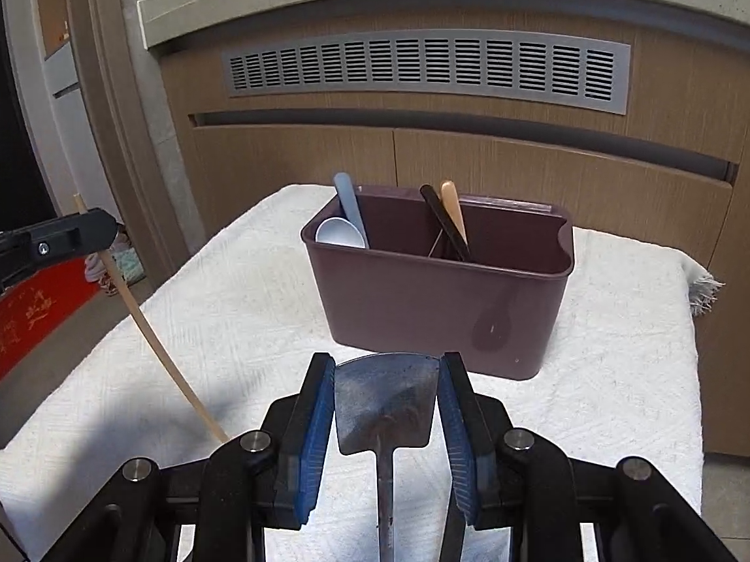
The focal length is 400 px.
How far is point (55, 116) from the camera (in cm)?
136.4
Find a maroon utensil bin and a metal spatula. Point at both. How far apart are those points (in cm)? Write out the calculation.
Maroon utensil bin: at (389, 298), depth ≈ 28.4 cm
Metal spatula: at (386, 392), depth ≈ 11.6 cm
Gap across the image ≈ 1.3 cm
Depth gap = 28.4 − 11.6 = 16.8 cm
Distance = √(gap across the image² + depth gap²) = √(1.3² + 16.8²) = 16.9 cm
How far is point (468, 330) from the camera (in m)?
0.28
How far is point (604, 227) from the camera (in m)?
0.44
